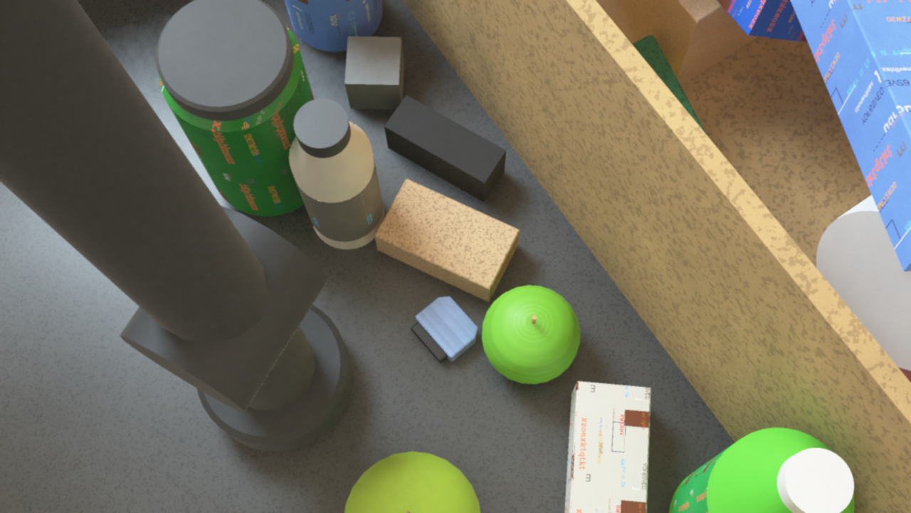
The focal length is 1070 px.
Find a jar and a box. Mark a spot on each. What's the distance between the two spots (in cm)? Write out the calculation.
Jar: at (237, 97), depth ≈ 57.2 cm
Box: at (447, 239), depth ≈ 67.6 cm
Offset across the image ≈ 13.4 cm
Depth offset = 67.6 − 57.2 = 10.4 cm
Total distance = √(offset across the image² + depth offset²) = √(13.4² + 10.4²) = 17.0 cm
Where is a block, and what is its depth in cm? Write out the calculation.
Location: (445, 148)
Edges: (391, 117), (499, 178)
Span in pixels = √((499 − 391)² + (178 − 117)²) = 124 px
Physical span ≈ 8.1 cm
Distance = focal length × physical span ÷ span in pixels = 1070 × 8.1 ÷ 124 = 69.9 cm
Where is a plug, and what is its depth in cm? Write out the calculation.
Location: (445, 329)
Edges: (426, 307), (464, 351)
Span in pixels = √((464 − 426)² + (351 − 307)²) = 58 px
Physical span ≈ 3.7 cm
Distance = focal length × physical span ÷ span in pixels = 1070 × 3.7 ÷ 58 = 68.3 cm
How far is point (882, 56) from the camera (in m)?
0.485
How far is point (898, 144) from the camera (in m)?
0.468
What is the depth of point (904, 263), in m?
0.468
